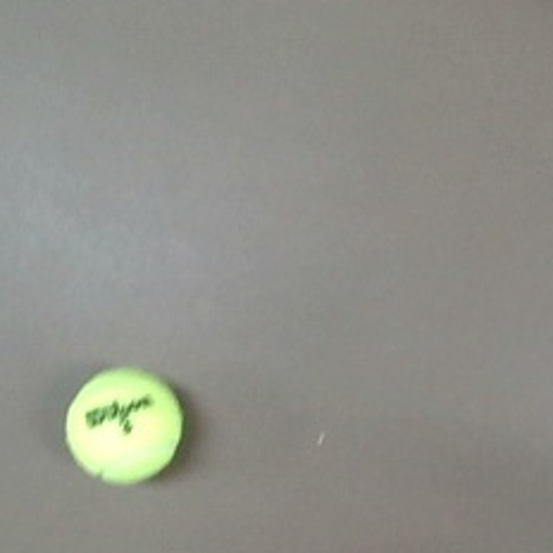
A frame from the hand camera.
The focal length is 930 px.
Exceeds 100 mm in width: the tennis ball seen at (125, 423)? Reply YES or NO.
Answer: NO
